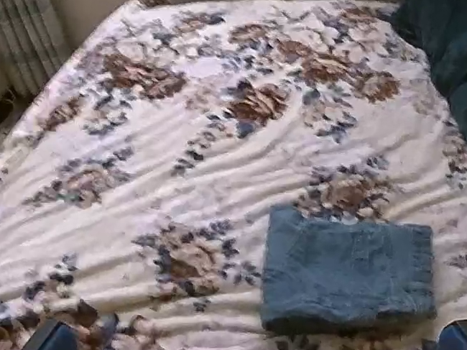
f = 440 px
Operator: To be horizontally centred in the wrist-camera photo, does the blue denim pants near [348, 270] need to move right or left?
Options: left | right
Robot: left
Operator: Does the blue denim pants near [348, 270] measure narrower than 0.47m?
Options: No | Yes
Robot: Yes
